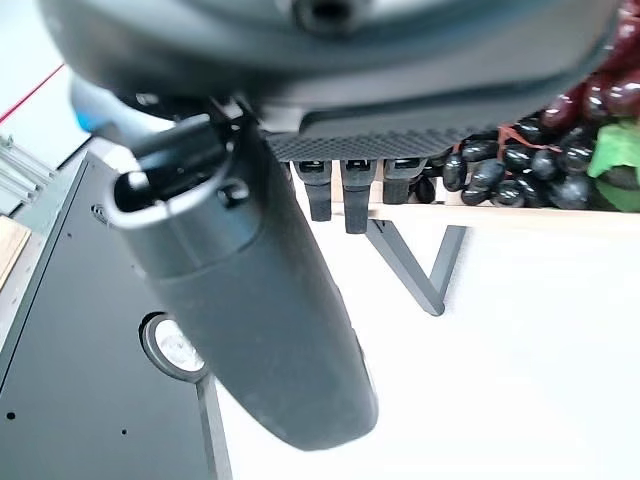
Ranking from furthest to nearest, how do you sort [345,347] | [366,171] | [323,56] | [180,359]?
[180,359], [366,171], [345,347], [323,56]

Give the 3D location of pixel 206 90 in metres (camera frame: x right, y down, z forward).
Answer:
(-0.017, -0.024, 0.046)

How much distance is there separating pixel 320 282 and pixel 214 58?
0.042 m

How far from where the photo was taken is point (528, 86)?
1.84 inches

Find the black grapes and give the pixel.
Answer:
(530, 170)

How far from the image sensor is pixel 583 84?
18.0 cm

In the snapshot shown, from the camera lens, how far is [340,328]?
0.066 metres

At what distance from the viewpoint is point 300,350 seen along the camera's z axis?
0.199 ft

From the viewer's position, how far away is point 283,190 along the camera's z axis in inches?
2.27

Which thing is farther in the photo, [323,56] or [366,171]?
[366,171]

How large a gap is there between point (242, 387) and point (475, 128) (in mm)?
69

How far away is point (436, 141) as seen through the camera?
0.065 meters

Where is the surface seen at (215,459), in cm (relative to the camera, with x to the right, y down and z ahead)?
(-20.1, 41.3, 58.8)

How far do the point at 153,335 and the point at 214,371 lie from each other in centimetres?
73.1

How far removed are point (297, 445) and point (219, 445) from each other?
67.7 centimetres

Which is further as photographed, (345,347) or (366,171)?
(366,171)

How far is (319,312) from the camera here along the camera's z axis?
0.200 feet

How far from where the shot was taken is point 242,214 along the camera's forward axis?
0.049 m
